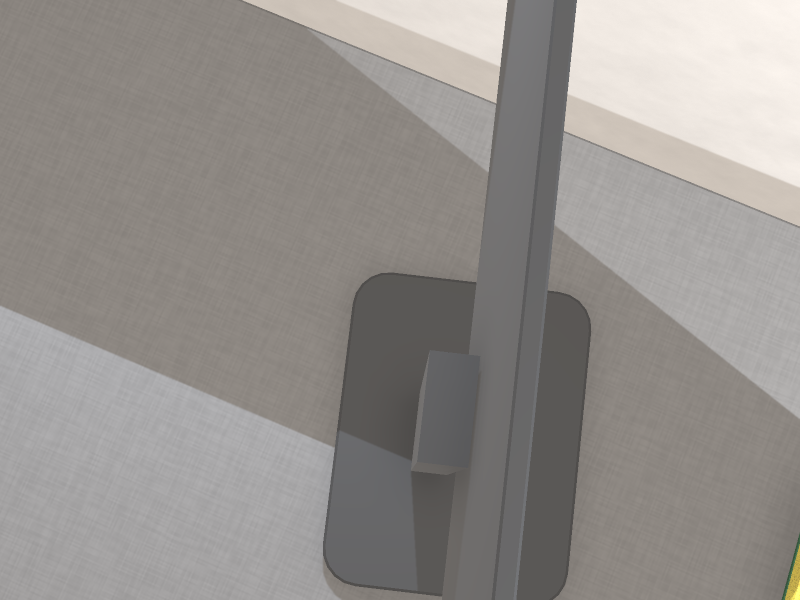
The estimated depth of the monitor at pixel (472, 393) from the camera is 0.627 metres.
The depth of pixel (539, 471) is 0.889 metres.
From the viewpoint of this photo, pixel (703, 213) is 0.927 metres away.
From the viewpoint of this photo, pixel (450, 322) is 0.905 metres away.
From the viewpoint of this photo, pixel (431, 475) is 0.889 metres away.
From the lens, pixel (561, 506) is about 0.886 metres away.
